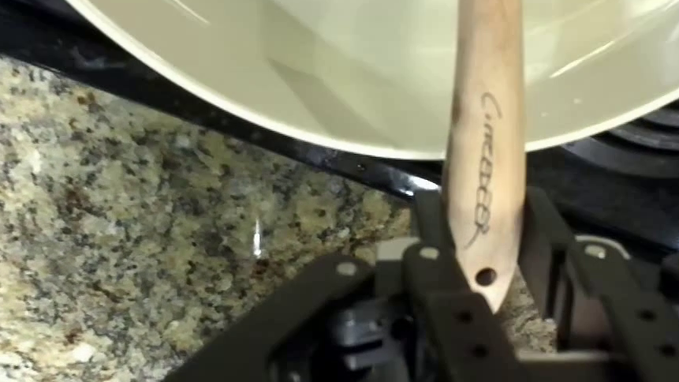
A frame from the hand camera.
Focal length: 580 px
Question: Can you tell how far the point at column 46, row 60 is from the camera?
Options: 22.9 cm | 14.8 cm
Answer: 22.9 cm

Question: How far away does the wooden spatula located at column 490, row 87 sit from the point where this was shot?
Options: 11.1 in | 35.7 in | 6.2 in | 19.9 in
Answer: 6.2 in

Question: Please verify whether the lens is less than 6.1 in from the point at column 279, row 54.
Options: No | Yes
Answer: No

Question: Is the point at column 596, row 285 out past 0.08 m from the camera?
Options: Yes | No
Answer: Yes

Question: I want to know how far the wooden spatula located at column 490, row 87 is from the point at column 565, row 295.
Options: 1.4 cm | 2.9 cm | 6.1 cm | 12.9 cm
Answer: 6.1 cm

